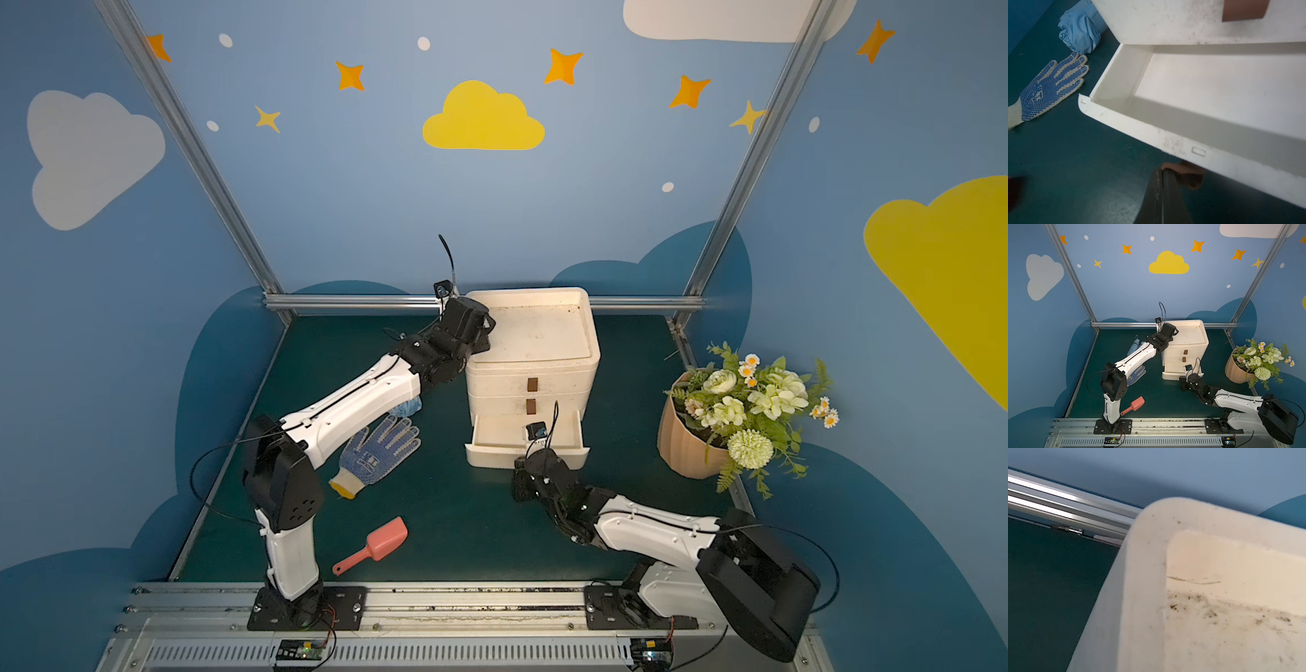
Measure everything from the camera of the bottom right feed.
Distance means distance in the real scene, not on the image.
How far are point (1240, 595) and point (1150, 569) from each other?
71 millimetres

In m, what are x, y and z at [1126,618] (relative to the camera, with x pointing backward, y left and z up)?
(-0.097, 0.010, -0.018)

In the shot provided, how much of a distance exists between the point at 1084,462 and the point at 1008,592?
173 millimetres

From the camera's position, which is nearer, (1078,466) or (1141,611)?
(1141,611)

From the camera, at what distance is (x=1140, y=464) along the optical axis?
0.379 m

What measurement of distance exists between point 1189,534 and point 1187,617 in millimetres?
44

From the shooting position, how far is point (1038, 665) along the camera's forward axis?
32.0cm

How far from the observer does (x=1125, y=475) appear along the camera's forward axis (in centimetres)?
39.1

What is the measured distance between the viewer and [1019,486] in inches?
13.79

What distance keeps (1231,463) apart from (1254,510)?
3.28 inches

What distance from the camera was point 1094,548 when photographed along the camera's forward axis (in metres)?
0.422

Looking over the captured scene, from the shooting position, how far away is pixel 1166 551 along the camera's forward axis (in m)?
0.117

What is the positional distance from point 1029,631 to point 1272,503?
1.111ft

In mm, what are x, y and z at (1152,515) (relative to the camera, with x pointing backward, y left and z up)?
(-123, 3, 16)

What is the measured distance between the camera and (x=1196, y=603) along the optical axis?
15.9 centimetres

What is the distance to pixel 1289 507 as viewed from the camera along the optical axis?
1.410 ft

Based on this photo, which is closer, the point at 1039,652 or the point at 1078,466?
the point at 1039,652

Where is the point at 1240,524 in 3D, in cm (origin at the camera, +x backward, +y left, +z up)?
(-13.9, -3.5, 1.4)

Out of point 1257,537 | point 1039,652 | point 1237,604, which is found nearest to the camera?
point 1257,537

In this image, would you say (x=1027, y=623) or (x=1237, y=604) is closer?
(x=1237, y=604)

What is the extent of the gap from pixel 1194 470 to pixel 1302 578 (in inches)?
10.06

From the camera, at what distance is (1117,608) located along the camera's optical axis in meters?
0.104

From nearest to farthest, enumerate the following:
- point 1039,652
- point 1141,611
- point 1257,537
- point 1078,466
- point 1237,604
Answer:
point 1141,611 → point 1257,537 → point 1237,604 → point 1039,652 → point 1078,466
